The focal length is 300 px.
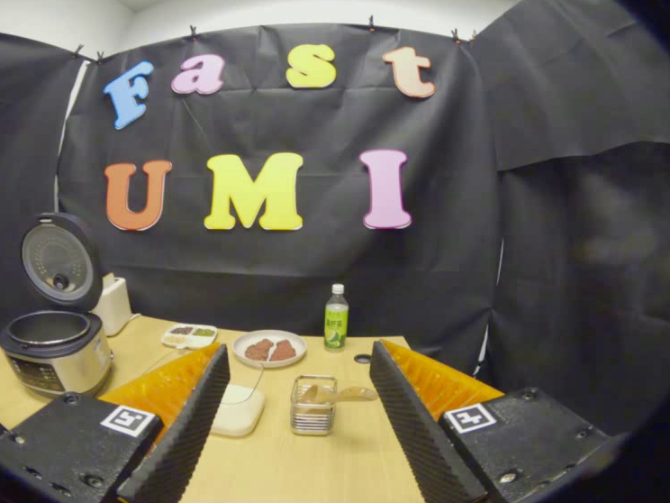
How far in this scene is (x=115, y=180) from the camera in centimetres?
87.7

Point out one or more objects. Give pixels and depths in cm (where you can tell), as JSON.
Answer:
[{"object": "wooden spoon", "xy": [339, 395], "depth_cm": 42.7}, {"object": "chopstick holder", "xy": [312, 416], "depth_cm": 42.7}, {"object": "tabletop", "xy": [294, 470]}]

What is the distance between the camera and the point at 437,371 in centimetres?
11.2

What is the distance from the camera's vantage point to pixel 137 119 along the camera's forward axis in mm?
861

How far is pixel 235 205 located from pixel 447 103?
0.91 metres

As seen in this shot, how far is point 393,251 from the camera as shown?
1.01 meters

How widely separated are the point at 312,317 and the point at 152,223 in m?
0.70

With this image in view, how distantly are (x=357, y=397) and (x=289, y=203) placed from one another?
0.74 meters

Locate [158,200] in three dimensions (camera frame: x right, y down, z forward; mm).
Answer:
(-639, -206, 915)

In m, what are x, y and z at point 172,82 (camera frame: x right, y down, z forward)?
(-0.632, -0.773, 0.854)

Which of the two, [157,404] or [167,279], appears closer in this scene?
[157,404]

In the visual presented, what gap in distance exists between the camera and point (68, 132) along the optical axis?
2.538ft

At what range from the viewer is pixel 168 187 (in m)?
0.92

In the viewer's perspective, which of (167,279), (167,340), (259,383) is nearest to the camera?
(259,383)

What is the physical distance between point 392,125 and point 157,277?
3.527 feet

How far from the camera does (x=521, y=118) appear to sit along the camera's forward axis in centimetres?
76.3

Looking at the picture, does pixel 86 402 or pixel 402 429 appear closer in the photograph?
pixel 86 402

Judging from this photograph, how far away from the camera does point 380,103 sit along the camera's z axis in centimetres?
94.4
